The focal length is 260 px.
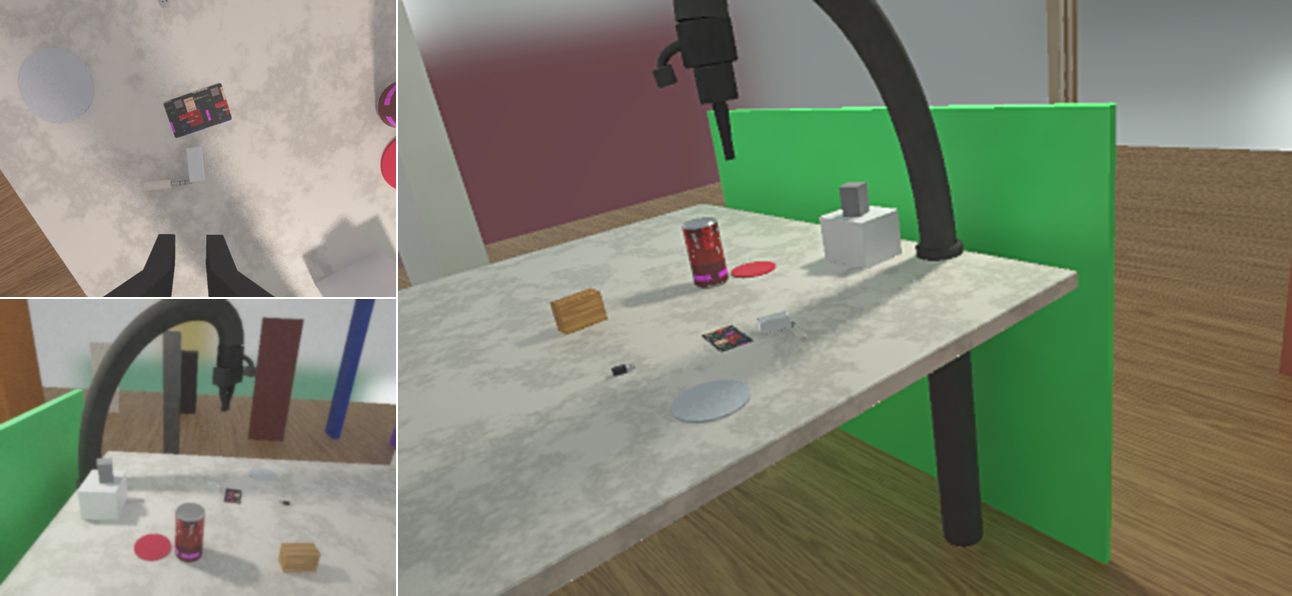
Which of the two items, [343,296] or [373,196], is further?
[373,196]

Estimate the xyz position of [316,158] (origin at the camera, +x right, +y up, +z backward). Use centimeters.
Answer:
(17.4, -1.5, -38.4)

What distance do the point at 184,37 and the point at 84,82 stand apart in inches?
5.89

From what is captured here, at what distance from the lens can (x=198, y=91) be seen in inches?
14.32

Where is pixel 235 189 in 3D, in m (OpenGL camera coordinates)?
(0.056, -0.062, -0.389)

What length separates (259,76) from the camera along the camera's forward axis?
363 millimetres

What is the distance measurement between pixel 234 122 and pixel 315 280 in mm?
285

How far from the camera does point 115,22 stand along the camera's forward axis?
348 millimetres

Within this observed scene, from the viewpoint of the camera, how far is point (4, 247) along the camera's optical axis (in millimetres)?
1095

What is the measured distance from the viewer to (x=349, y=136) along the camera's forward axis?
0.38 metres

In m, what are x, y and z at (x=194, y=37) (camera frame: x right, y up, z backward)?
(-0.005, 0.149, -0.353)

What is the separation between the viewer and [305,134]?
37.8 cm

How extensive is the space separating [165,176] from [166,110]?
0.317 feet

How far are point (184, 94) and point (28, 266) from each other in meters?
1.19

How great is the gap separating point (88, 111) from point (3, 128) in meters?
0.12

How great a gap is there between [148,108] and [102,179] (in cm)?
12.5

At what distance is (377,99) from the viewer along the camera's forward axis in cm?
37.2

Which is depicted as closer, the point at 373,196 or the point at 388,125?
the point at 388,125

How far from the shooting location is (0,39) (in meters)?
0.35

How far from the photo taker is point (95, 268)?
404 mm
